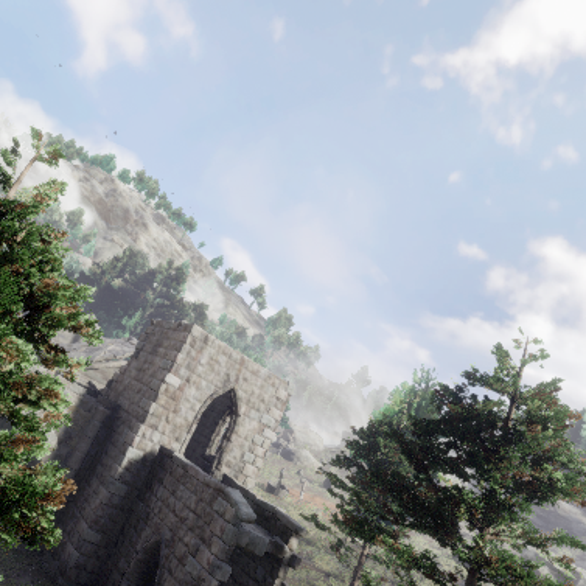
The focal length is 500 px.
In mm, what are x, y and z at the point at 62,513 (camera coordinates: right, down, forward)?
(-9153, 8551, 20057)

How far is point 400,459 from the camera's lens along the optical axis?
77.0ft

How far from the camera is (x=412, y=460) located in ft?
49.3

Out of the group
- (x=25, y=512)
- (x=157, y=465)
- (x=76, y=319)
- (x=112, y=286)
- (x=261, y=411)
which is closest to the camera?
(x=25, y=512)

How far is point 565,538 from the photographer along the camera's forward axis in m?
13.9

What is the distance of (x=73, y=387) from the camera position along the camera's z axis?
19955 millimetres

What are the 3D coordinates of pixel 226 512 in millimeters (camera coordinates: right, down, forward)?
(-2056, 6202, 15281)

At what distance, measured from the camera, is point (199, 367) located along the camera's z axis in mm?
20642

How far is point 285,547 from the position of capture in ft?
56.4

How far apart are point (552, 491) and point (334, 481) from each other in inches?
399

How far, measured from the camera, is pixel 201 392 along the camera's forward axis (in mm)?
20719

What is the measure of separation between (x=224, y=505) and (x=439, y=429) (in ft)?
21.4

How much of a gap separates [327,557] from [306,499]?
62.2ft

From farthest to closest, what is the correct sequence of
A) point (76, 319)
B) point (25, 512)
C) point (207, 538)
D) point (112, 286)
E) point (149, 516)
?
point (112, 286), point (149, 516), point (207, 538), point (76, 319), point (25, 512)

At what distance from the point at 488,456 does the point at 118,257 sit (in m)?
49.7

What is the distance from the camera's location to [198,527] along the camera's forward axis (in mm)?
15902

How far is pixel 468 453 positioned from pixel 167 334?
41.4 feet

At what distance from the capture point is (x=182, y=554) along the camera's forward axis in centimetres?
1581

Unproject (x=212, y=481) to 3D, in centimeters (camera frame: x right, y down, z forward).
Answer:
(-267, 579, 1644)

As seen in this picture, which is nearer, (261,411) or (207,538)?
(207,538)

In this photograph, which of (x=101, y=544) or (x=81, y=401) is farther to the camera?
(x=81, y=401)

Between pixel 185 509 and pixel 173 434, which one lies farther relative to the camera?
pixel 173 434

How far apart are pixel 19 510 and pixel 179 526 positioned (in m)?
10.8
